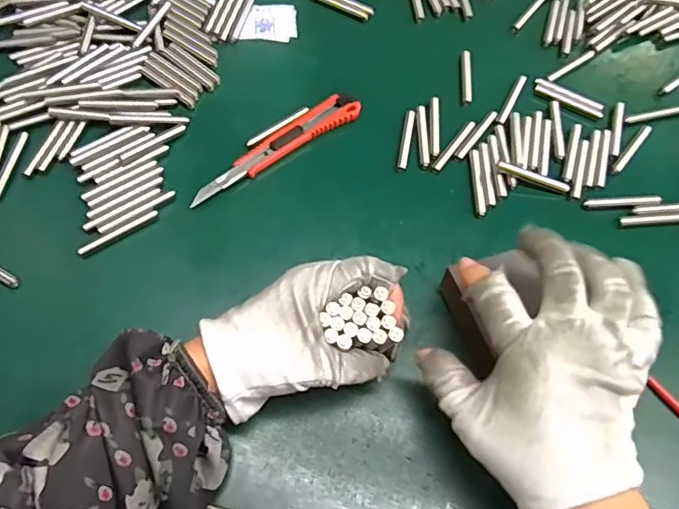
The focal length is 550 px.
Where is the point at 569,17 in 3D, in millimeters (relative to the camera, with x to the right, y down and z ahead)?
(213, -219, 512)

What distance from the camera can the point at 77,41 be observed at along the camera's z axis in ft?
1.525

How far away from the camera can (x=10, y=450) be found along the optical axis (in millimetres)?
263

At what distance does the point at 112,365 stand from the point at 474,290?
0.201 m

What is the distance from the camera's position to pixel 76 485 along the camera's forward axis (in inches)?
10.56

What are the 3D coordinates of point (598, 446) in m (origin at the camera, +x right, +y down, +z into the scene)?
(0.121, 0.090, 0.258)

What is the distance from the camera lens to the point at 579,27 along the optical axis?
507 mm

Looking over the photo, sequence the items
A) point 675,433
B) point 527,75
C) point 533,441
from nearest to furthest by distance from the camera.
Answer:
point 533,441, point 675,433, point 527,75

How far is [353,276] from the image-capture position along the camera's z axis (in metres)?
0.309

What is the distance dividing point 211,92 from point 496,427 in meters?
0.341

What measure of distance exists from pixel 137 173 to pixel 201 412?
200mm

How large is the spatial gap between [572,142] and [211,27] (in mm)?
322

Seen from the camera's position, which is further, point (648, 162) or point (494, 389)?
point (648, 162)

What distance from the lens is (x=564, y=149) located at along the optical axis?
1.447 ft

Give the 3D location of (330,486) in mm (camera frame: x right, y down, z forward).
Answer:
(-5, 135, 322)

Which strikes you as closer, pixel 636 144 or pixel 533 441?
pixel 533 441

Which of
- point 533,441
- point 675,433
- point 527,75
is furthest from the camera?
point 527,75

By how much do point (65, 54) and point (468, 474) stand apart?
1.454 feet

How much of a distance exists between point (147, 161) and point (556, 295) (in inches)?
11.91

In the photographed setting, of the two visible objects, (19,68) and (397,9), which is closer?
(19,68)

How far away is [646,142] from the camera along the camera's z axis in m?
0.451

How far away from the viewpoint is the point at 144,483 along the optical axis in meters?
0.283

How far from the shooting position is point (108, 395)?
284 millimetres
